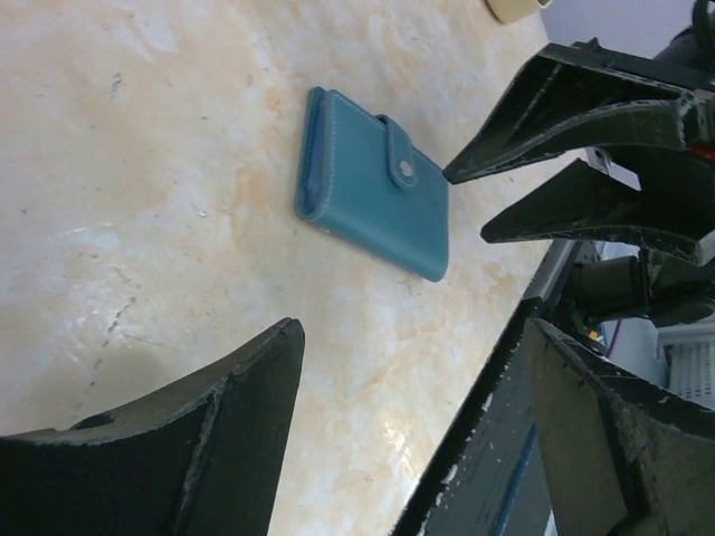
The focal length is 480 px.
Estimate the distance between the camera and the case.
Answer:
249 mm.
